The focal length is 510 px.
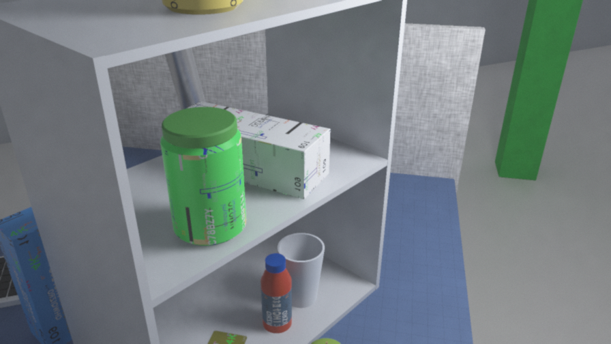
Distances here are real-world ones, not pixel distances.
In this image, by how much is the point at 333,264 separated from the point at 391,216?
0.697 ft

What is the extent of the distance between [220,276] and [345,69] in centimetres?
41.8

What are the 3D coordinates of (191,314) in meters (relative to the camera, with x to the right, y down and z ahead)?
(-0.181, 0.228, 0.821)

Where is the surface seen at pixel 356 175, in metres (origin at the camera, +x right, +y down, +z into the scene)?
(0.072, 0.004, 0.722)

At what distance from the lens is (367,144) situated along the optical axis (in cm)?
77.9

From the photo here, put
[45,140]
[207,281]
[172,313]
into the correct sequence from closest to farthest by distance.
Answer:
[45,140] → [172,313] → [207,281]

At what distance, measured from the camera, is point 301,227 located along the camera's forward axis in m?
0.968

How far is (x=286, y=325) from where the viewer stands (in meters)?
0.787

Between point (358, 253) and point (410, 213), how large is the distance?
25.3 centimetres

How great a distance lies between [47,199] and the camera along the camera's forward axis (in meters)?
0.589

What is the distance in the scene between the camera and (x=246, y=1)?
56.3cm

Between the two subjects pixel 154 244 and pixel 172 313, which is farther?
pixel 172 313

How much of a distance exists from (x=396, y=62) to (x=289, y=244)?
0.337m

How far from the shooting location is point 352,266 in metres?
0.905

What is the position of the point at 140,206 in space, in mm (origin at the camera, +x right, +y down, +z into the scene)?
(-208, 43, 650)

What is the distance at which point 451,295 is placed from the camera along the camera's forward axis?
875 millimetres

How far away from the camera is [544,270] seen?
189.8 cm

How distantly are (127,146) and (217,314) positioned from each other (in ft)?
2.279

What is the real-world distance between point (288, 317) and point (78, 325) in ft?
0.971

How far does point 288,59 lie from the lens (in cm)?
82.8

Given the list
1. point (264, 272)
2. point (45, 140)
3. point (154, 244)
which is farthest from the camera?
point (264, 272)

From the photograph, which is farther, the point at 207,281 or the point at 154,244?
the point at 207,281

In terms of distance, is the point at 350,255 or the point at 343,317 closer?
the point at 343,317
